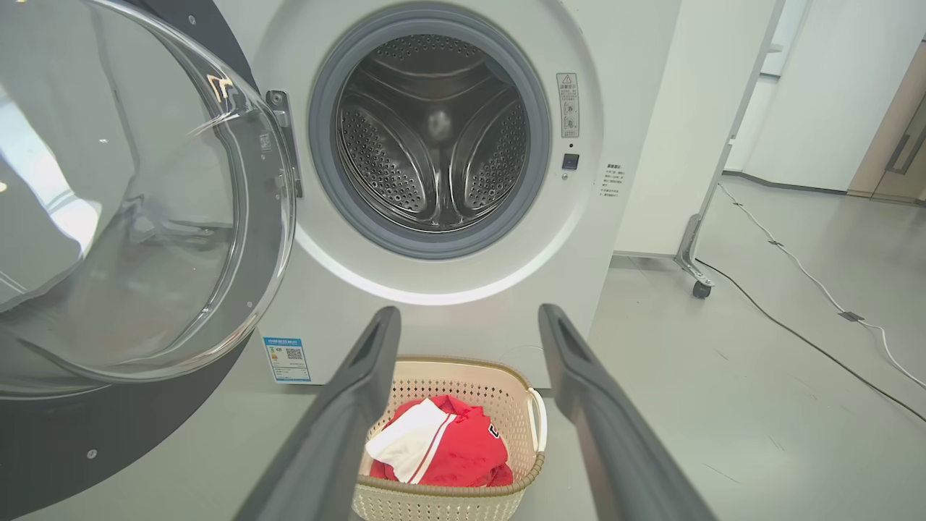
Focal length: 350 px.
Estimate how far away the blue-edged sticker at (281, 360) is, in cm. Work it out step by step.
Actual span ≈ 6.9 cm
Endpoints: (269, 364), (304, 355)
Apparent span = sqrt((304 - 269)^2 + (364 - 355)^2) = 36 px
Distance from the camera = focal length * actual span / apparent span = 350 * 6.9 / 36 = 67.1 cm
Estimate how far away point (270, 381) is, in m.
0.685
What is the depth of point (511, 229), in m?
0.563
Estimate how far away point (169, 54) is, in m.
0.274
